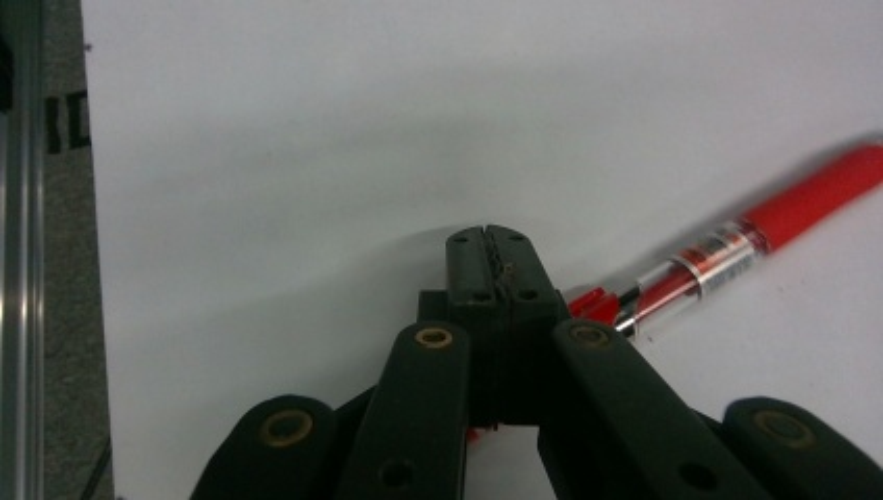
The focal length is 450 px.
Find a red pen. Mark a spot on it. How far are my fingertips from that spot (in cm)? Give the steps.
Where the fingertips would meet: pixel (480, 281), depth ≈ 11.4 cm
Red pen: pixel (719, 257), depth ≈ 10.5 cm
Forward = object depth - fingertip depth = 10.5 - 11.4 = -0.9 cm
Right of the fingertips ≈ 5.6 cm
Down from the fingertips ≈ -0.6 cm
Total distance = √(forward² + right² + down²) = √((-0.9)² + 5.6² + (-0.6)²) = 5.7 cm
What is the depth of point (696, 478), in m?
0.048
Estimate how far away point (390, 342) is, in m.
0.111
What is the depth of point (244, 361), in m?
0.111
